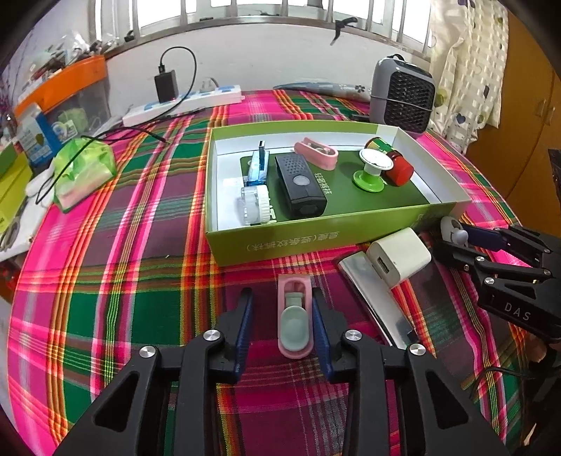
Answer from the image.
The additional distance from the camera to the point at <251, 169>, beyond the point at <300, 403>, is 7.5 cm.
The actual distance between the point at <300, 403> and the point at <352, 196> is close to 16.6 cm.
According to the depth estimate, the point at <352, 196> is 18.5 cm from the camera.
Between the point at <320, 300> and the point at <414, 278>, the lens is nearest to the point at <320, 300>.
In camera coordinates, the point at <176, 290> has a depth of 12.7 cm.
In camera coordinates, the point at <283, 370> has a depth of 10.1 cm.
